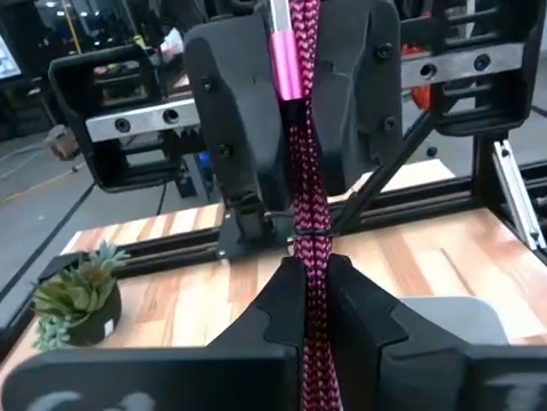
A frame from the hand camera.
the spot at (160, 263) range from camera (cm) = 60.0
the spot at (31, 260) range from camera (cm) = 235.0
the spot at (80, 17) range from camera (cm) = 360.1
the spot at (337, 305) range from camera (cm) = 8.0
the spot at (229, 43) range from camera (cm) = 12.2
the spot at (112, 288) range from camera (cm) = 48.3
